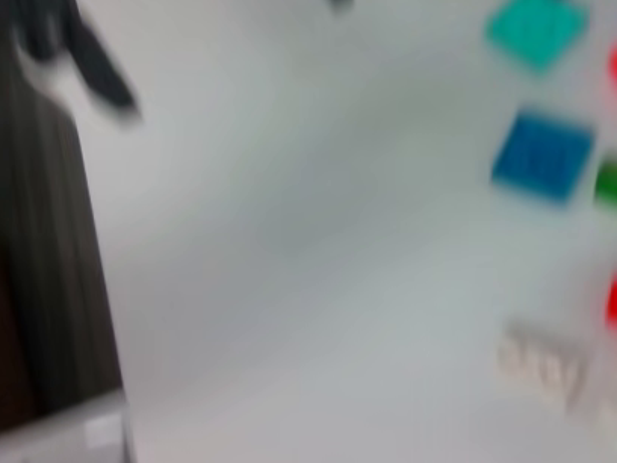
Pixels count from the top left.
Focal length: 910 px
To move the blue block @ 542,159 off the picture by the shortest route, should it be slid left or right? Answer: right
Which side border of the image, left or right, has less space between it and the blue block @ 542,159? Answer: right
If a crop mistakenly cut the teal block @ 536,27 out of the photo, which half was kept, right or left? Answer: left
